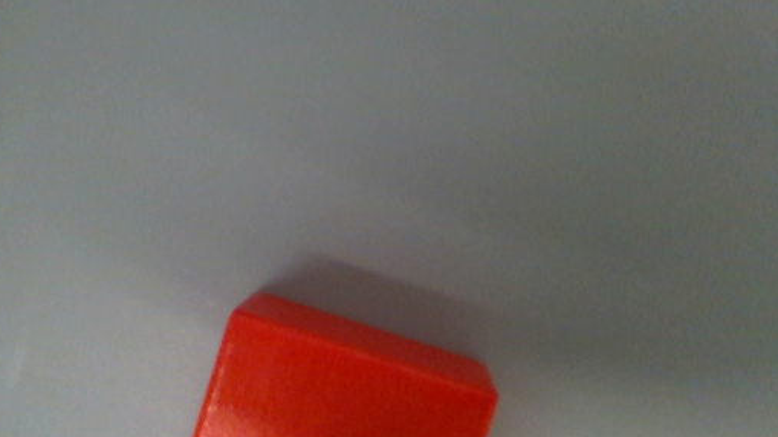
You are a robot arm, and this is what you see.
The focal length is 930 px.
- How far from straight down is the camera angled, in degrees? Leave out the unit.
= 4
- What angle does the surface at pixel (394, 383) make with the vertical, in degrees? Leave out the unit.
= 88
